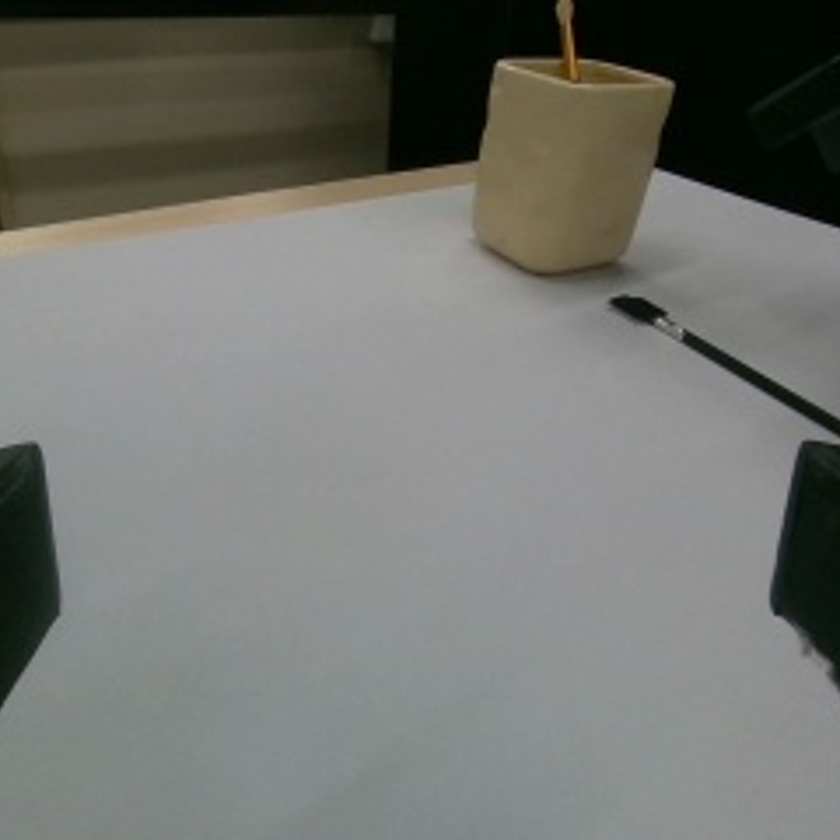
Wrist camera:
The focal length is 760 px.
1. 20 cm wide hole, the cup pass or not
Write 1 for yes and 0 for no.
1
